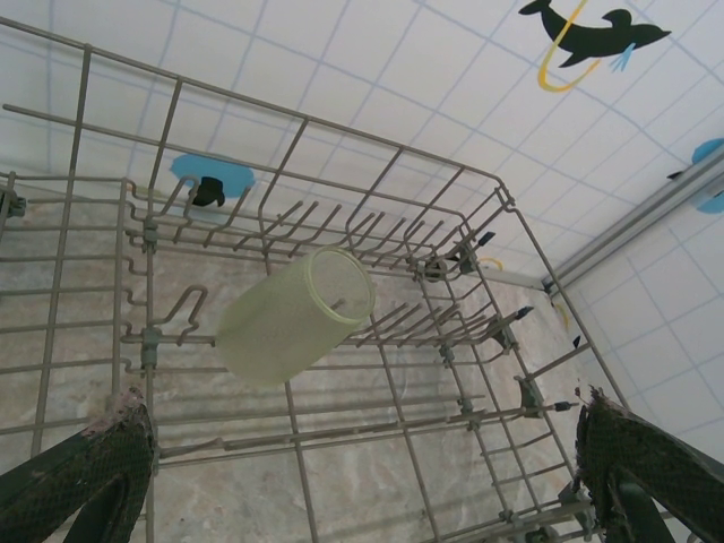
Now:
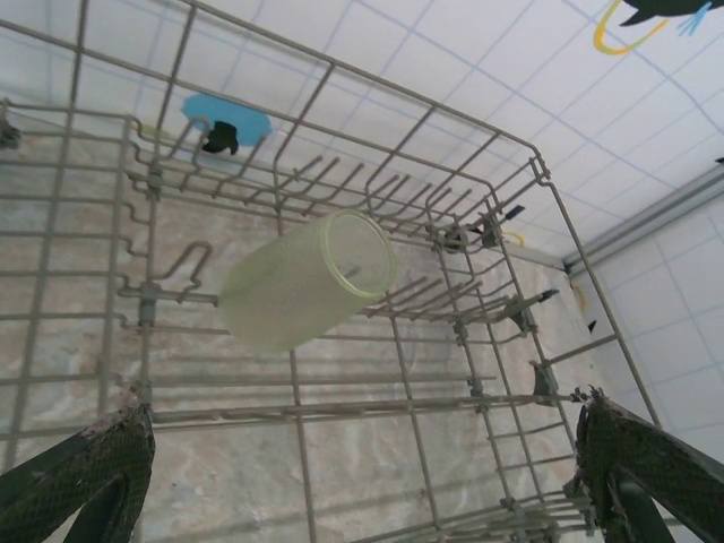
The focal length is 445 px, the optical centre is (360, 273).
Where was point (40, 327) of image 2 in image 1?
[50, 377]
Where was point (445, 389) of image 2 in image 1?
[437, 411]
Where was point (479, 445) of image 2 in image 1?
[475, 463]
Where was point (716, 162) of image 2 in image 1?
[668, 178]
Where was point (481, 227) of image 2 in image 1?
[458, 255]
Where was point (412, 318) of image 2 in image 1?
[398, 344]
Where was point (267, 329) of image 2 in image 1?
[262, 362]
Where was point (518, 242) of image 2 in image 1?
[497, 267]
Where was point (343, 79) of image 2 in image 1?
[317, 131]
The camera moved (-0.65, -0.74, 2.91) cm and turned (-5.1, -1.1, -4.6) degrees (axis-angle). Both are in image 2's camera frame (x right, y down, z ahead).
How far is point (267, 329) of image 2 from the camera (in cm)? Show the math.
In image 1: (262, 362)
Lens distortion: small
With the camera's turn undone = (262, 362) rotated by (5.1, 1.1, 4.6) degrees = (267, 314)
Shift in y = 314 - 329 = -15 px
Pixels from centre = 314 - 273 = 41 px
Depth = (focal length * move down - pixels from centre * move ahead) / shift = (445 * (-0.74) - 41 * 2.91) / (-15) = (-329.3 - 119.31) / (-15) = -448.61 / (-15) = 29.9 cm
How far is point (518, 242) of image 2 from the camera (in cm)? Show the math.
In image 1: (497, 267)
Lens distortion: small
With the camera's turn undone = (497, 267) rotated by (5.1, 1.1, 4.6) degrees = (509, 239)
Shift in x = 509 - 518 = -9 px, too small to triangulate
Depth by eye ≈ 73.1 cm
